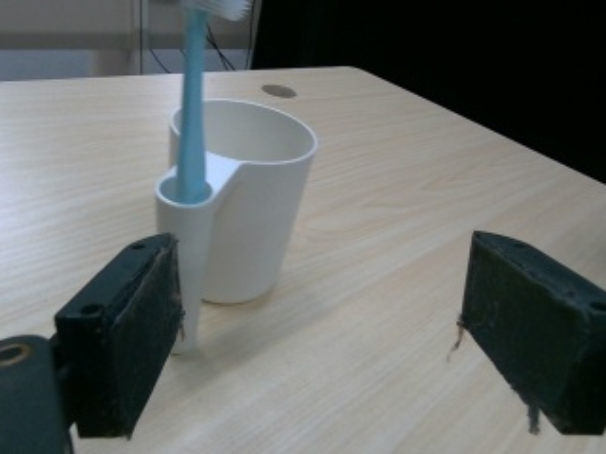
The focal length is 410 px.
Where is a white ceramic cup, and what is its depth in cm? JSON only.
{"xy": [256, 203], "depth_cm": 19.4}
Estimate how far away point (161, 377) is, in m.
0.20
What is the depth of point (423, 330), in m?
0.26
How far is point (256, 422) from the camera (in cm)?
18.7
